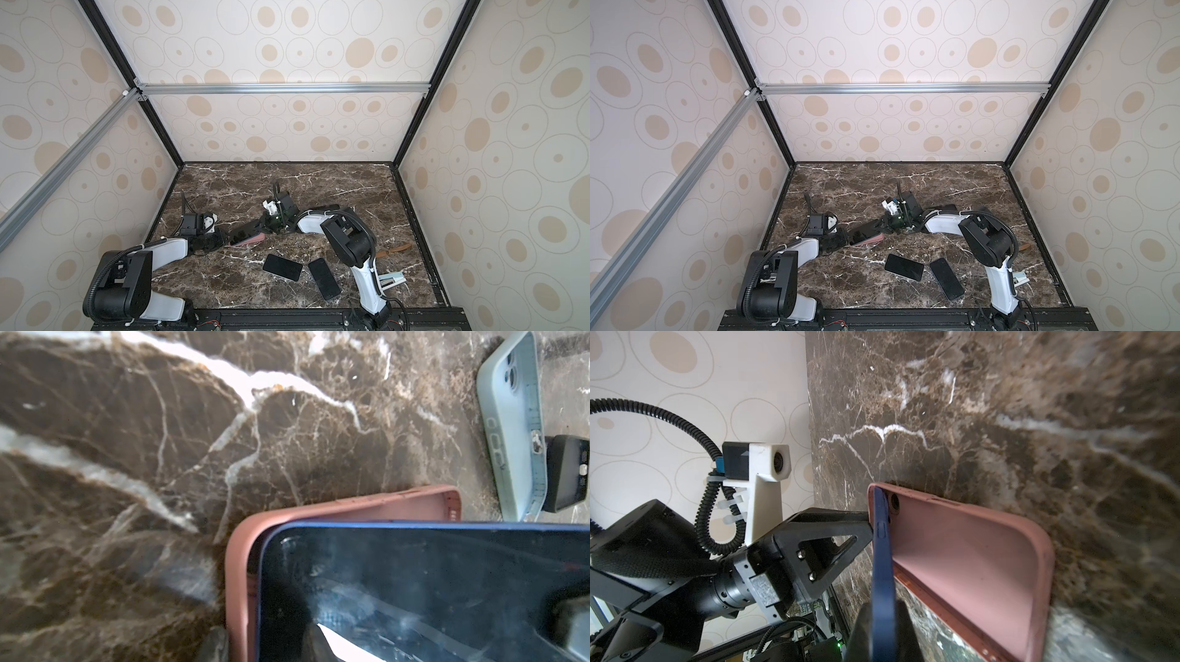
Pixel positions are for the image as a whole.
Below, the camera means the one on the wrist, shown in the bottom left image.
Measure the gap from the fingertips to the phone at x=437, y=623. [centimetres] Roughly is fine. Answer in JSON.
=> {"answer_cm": 6}
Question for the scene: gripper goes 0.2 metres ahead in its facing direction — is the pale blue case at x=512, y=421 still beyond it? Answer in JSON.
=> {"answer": false}
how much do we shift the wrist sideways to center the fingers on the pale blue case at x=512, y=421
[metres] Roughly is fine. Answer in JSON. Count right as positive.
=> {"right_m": 0.20}
